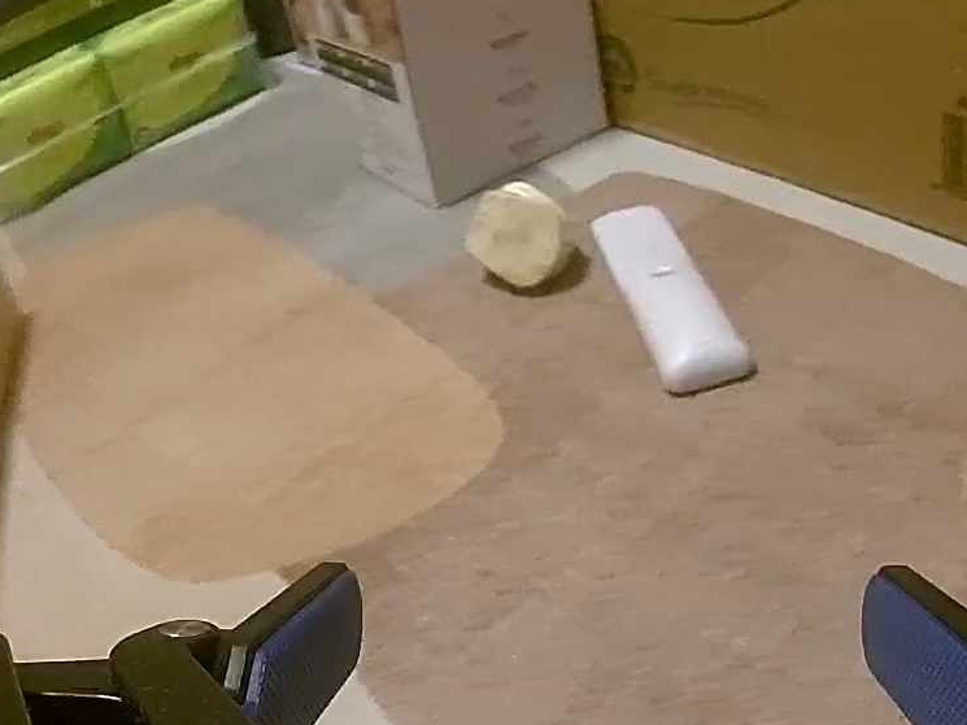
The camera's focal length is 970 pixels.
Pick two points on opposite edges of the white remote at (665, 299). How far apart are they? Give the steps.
Real size ≈ 3.7 cm
Opposite edges: (633, 315), (705, 281)
Apparent size = √((705 − 633)² + (315 − 281)²) = 80 px
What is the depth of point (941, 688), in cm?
9.9
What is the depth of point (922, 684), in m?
0.105
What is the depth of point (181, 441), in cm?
41.9
